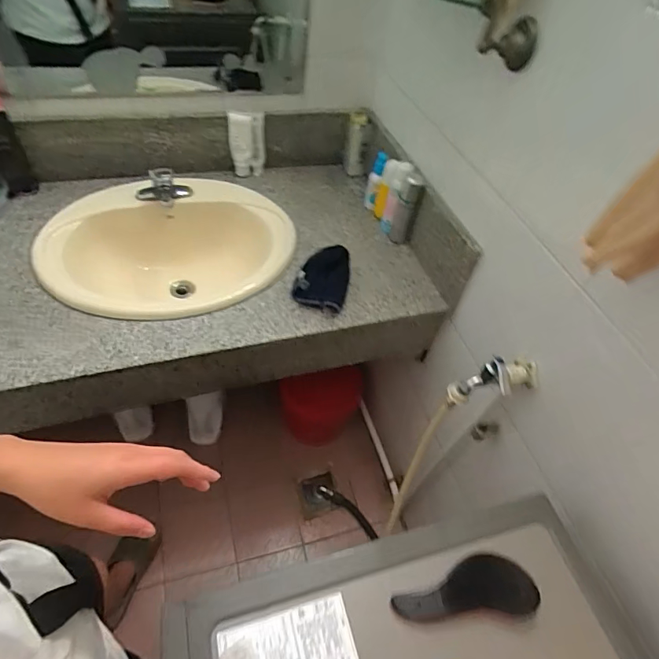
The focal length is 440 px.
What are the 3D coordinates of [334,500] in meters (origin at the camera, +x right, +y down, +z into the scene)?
(0.017, 0.554, 1.431)

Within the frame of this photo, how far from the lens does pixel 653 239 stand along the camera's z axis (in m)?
0.43

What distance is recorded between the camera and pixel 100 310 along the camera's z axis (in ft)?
2.72

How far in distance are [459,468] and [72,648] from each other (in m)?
0.86

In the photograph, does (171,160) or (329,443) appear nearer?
(171,160)

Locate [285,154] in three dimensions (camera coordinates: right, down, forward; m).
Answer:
(-0.123, -0.495, 1.251)

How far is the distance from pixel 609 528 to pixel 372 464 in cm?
82.4

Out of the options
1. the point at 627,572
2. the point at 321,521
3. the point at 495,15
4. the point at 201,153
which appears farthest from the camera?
the point at 321,521

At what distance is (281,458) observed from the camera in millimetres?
1537

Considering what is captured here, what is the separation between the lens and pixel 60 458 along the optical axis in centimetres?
35.9

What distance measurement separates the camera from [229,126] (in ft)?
3.57

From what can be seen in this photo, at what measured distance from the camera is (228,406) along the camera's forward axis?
153.6cm

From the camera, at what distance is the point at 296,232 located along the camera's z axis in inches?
40.40

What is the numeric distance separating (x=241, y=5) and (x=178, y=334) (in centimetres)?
179.2

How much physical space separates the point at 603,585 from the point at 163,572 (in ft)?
3.66

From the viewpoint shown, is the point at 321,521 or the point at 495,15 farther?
the point at 321,521

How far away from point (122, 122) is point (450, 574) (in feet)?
3.61

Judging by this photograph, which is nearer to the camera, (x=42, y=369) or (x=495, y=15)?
(x=495, y=15)

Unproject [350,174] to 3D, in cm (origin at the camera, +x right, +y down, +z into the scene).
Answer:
(5.8, -43.1, 122.5)

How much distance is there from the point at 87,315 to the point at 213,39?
187.9 cm

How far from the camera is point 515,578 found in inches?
21.61

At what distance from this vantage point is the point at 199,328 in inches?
32.69

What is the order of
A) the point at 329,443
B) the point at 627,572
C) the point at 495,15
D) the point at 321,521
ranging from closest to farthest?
the point at 495,15 → the point at 627,572 → the point at 321,521 → the point at 329,443
